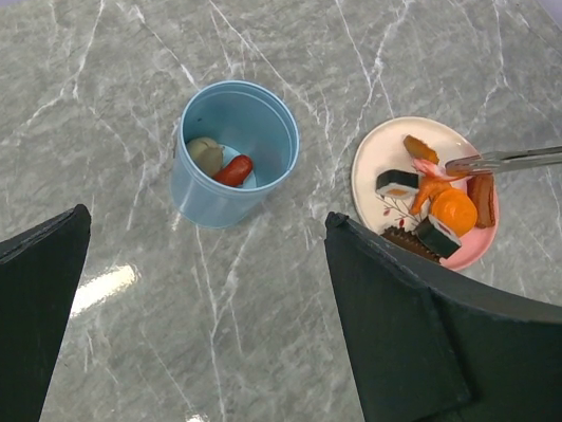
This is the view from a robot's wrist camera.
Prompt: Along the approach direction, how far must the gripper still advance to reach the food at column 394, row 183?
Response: around 8.9 in

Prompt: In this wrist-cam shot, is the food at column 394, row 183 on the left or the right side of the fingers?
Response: right

